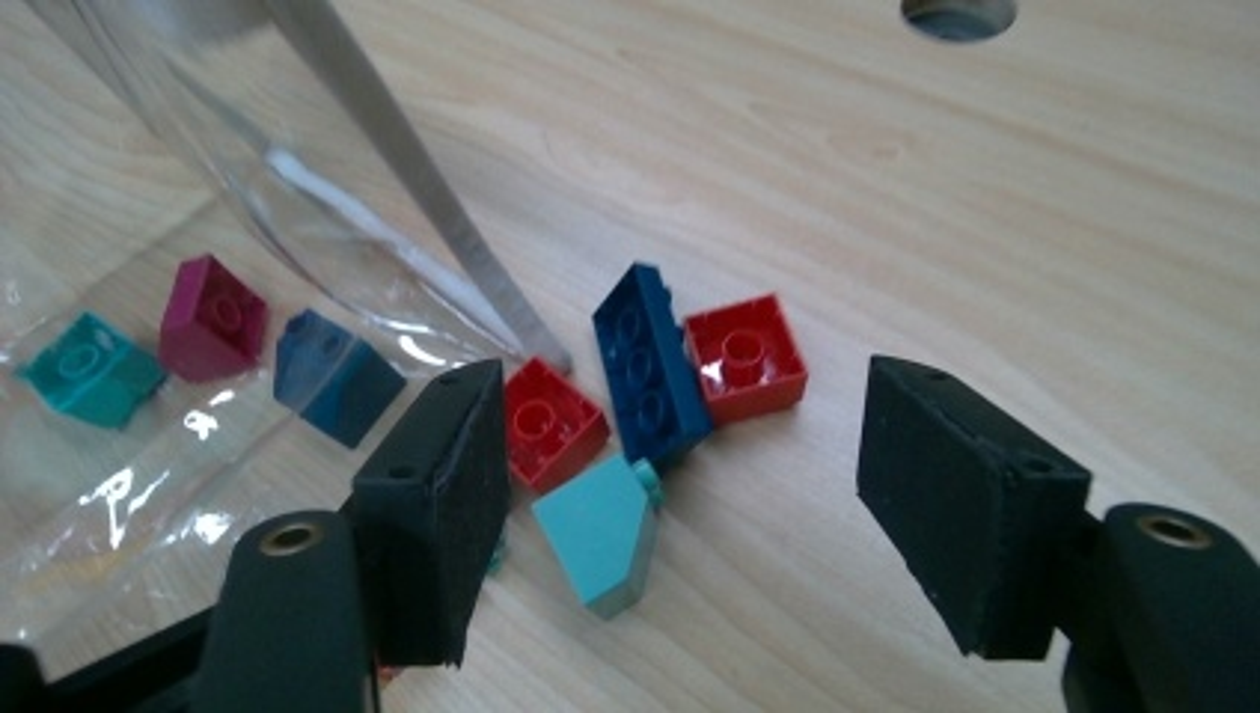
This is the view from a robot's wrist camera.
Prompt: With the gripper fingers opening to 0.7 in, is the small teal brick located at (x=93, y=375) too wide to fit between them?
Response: Yes.

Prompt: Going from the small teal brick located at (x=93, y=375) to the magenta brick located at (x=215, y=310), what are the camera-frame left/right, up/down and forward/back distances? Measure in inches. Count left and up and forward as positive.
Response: -1.8, +0.9, +0.0

